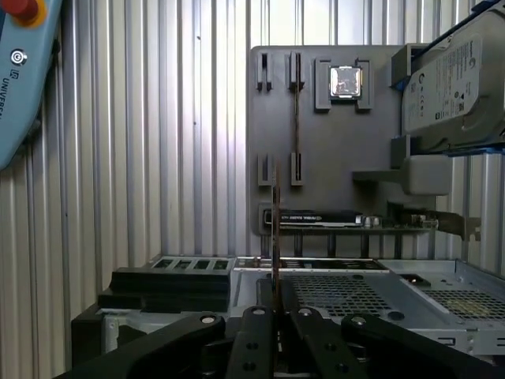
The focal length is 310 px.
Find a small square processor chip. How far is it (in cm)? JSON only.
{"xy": [346, 81], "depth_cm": 33.8}
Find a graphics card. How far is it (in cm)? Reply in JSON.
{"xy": [331, 219], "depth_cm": 28.5}
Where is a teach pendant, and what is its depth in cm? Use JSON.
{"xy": [24, 71], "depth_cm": 32.0}
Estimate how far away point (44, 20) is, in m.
0.317
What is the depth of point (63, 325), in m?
0.369
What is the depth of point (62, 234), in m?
0.366
